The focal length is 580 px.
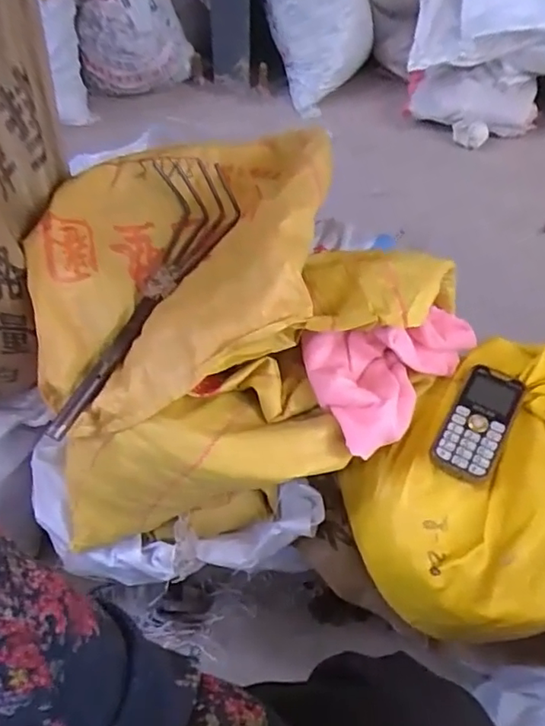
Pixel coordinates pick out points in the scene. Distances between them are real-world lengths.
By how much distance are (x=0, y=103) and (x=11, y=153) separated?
1.79 inches

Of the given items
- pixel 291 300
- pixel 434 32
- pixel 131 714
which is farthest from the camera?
pixel 434 32

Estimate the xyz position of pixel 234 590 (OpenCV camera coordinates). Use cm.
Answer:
(-6.1, 36.2, 91.3)

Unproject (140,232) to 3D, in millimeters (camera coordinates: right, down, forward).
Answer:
(-142, -140, 618)

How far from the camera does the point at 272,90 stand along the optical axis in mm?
1874

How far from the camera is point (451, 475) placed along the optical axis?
0.546m

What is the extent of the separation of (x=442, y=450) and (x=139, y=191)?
423mm

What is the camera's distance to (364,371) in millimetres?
592

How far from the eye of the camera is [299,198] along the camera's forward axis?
0.535 meters

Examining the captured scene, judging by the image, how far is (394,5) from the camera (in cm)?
172.4

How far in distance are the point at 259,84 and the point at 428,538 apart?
1694mm

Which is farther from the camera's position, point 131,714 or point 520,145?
point 520,145

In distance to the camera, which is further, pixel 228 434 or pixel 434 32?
pixel 434 32

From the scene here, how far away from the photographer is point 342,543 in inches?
24.88

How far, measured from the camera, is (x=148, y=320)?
555 millimetres

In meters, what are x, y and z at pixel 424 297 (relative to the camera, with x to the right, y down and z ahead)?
(0.137, -0.059, 0.519)

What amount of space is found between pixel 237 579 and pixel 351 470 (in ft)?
1.359

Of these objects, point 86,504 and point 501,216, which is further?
point 501,216

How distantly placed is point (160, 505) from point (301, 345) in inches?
8.66

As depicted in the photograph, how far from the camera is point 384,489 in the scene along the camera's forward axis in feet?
1.859

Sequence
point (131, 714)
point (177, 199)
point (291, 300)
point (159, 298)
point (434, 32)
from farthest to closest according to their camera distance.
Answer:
point (434, 32)
point (177, 199)
point (159, 298)
point (291, 300)
point (131, 714)

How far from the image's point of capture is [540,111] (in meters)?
1.921

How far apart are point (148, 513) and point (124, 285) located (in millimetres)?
238
